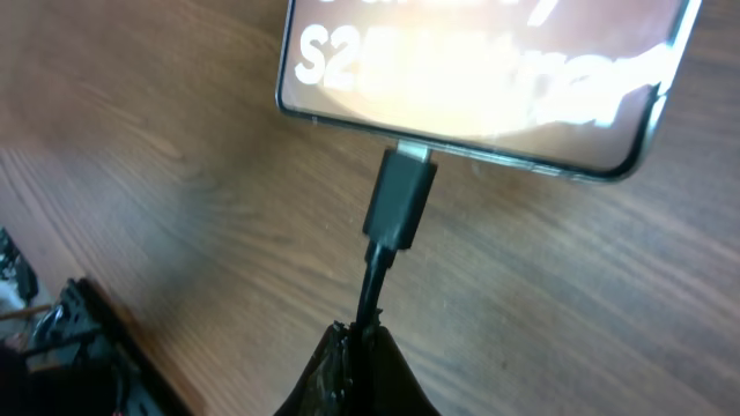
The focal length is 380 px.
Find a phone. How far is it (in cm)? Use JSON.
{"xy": [520, 82], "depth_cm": 6.4}
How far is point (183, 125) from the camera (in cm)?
43.3
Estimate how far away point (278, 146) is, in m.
0.370
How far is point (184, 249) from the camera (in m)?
0.403
